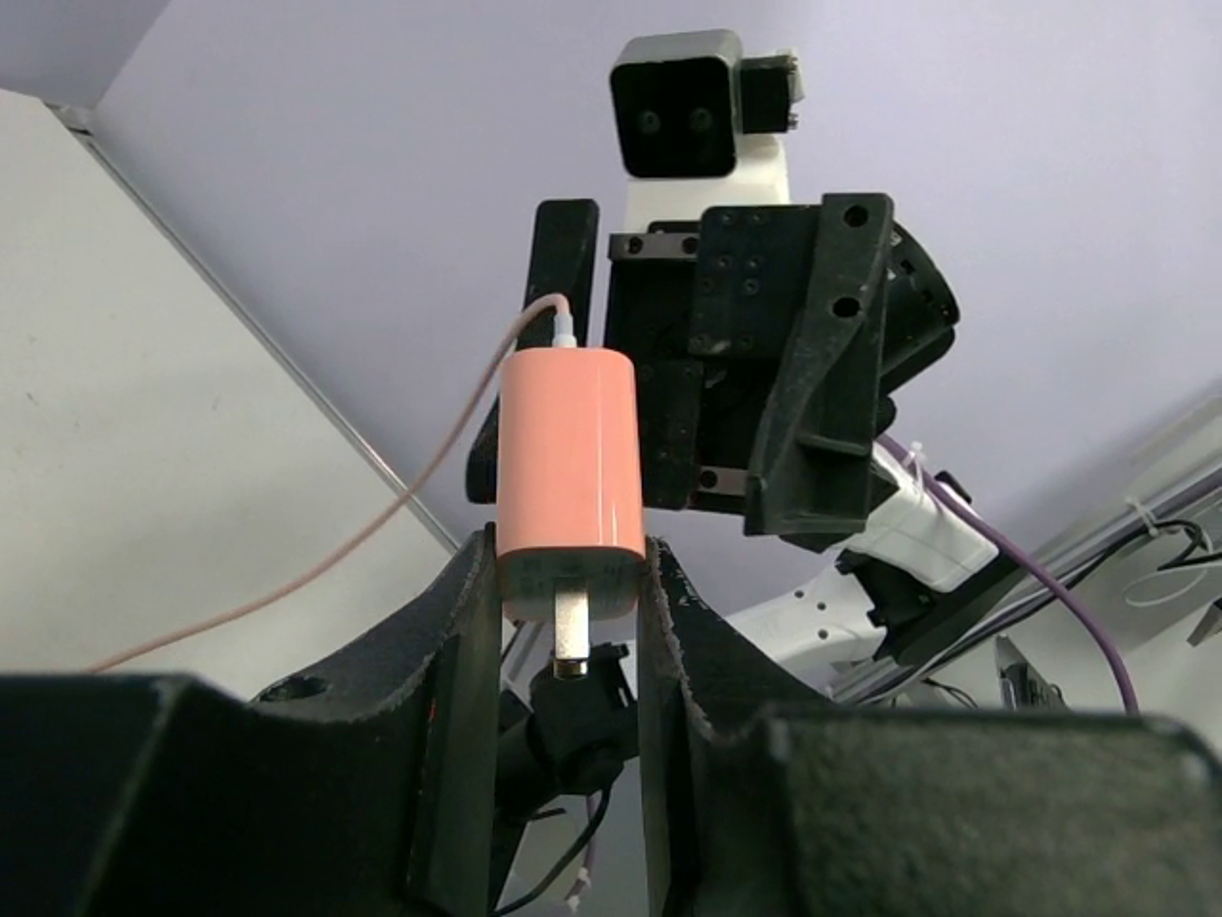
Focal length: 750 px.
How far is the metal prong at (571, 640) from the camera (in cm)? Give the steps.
Physical size ~ 1.7 cm
Edge pixels: (571, 579), (571, 677)
Apparent size = 677 - 579 = 98 px
Distance = focal length * physical size / apparent size = 750 * 1.7 / 98 = 13.0 cm
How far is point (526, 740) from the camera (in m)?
0.55
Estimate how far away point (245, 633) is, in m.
0.50
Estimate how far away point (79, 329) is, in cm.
56.1
